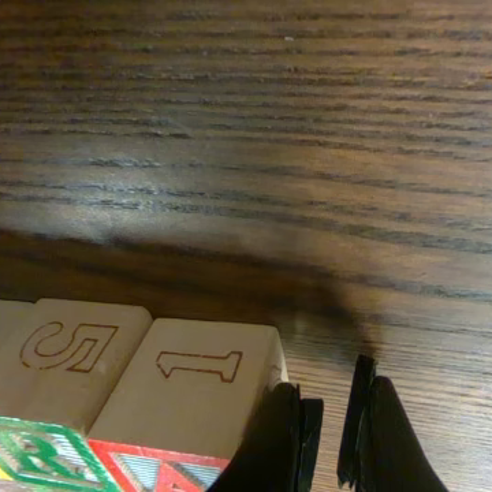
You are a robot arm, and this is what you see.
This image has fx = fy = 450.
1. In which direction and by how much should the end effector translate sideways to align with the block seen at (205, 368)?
2.0 cm left
